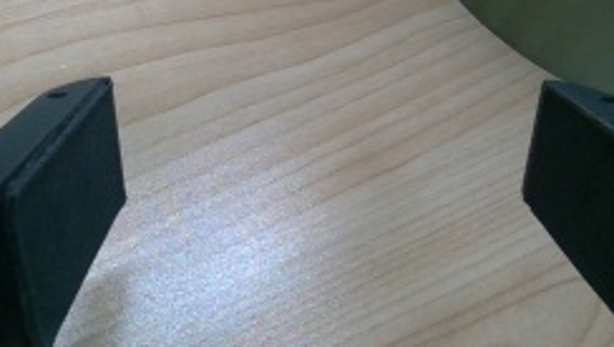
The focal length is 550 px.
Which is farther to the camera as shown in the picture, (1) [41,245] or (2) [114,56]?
(2) [114,56]

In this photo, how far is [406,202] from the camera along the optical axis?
0.154 metres

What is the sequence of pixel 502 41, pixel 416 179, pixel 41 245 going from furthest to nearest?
pixel 502 41
pixel 416 179
pixel 41 245

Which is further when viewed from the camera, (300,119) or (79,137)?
(300,119)

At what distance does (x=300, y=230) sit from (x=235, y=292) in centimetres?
2.4

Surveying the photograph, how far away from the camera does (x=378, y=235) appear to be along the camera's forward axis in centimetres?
14.6

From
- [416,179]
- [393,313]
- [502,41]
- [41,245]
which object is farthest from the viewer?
[502,41]

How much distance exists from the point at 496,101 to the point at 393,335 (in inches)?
3.65

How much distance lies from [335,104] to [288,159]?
27mm

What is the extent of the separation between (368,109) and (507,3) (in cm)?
7.2

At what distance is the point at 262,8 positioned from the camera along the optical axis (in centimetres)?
18.1

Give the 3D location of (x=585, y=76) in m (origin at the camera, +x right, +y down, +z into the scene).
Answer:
(0.100, -0.035, 0.196)

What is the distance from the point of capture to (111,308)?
0.120 m

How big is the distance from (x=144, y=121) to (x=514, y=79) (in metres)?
0.129

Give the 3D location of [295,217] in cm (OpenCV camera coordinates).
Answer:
(-0.3, 1.1, 14.3)

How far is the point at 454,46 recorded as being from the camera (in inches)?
7.69

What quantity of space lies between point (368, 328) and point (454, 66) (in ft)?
0.329

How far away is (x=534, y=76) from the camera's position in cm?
19.8

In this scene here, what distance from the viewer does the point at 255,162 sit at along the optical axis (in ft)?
0.487

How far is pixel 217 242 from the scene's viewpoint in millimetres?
134

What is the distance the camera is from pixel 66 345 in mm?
114

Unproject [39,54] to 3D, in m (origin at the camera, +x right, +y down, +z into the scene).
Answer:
(-0.075, -0.034, 0.149)
